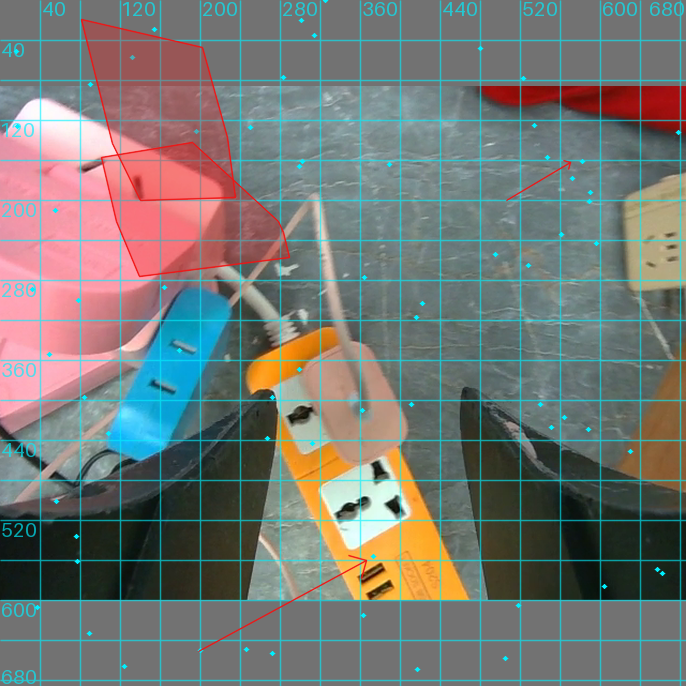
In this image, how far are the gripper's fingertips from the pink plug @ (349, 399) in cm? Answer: 1.5 cm.
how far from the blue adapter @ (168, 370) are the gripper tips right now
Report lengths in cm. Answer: 6.0 cm.
